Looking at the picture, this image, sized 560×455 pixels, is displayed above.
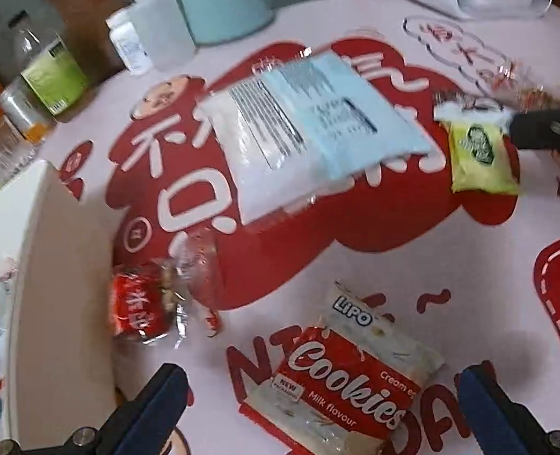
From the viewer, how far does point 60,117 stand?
392 millimetres

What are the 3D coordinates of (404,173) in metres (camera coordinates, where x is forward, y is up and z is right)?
(0.204, 0.037, 0.080)

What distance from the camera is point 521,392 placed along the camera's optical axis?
116 mm

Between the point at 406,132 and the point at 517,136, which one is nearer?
the point at 517,136

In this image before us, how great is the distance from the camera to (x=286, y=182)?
0.20 m

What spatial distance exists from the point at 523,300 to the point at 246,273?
0.525 ft

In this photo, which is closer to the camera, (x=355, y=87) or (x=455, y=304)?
(x=455, y=304)

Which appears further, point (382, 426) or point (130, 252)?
point (130, 252)

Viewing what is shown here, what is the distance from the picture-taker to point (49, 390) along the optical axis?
112 millimetres

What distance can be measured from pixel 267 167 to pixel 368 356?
0.12m

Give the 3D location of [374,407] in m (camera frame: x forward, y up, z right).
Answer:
(0.123, -0.078, 0.040)

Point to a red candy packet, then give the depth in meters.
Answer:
(144,309), 0.164 meters

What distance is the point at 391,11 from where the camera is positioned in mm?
362

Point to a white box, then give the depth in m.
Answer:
[48,288], 0.139 m

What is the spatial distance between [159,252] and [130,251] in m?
0.03

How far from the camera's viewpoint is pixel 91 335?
0.16 meters

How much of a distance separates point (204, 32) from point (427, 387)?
0.44 meters

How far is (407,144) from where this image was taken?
19.9 cm

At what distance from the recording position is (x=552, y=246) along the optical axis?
0.15m
